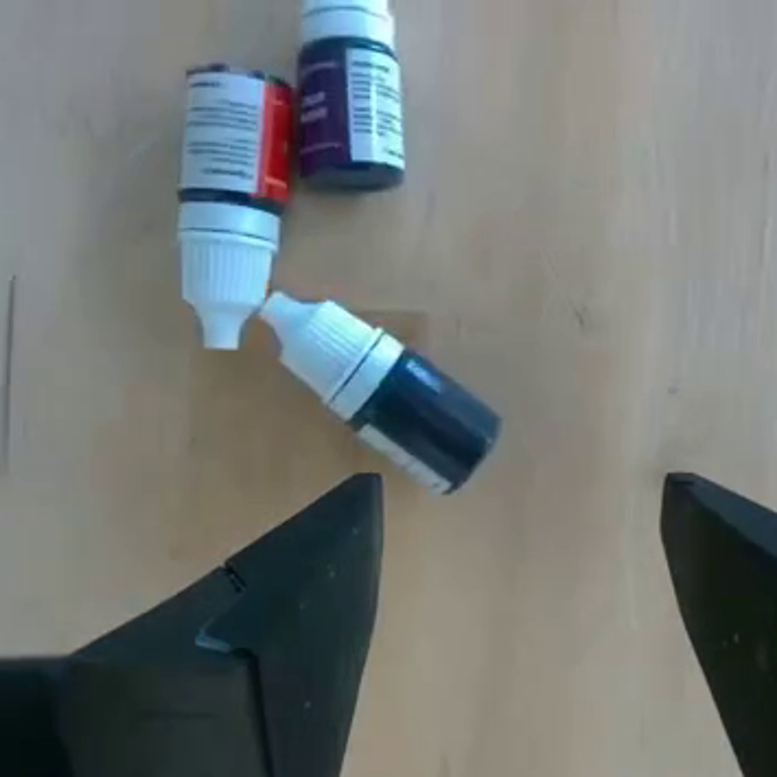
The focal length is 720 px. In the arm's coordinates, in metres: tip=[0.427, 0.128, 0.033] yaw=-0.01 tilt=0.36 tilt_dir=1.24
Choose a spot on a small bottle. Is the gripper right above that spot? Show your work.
Small bottle: at (414, 414)
Going straight down, the gripper lands at: (502, 478)
Offset right in the image ≈ -0.019 m
Offset up in the image ≈ 0.014 m
Image right, in the arm's axes = (cos(yaw), sin(yaw)) = (cos(-0.01), sin(-0.01)) = (1.000, -0.010)
Image up, in the arm's axes = (-sin(yaw), cos(yaw)) = (0.010, 1.000)
Move = offset right * image right + offset up * image up = -0.019 * (1.000, -0.010) + 0.014 * (0.010, 1.000) = (-0.019, 0.014) m
Goal = tip + move = (0.427, 0.128) + (-0.019, 0.014) = (0.408, 0.142) m
Length of the move = sqrt((-0.019)^2 + 0.014^2) = 0.024 m
Lined up (within 0.02 m)? 0.024 >= 0.02, so no
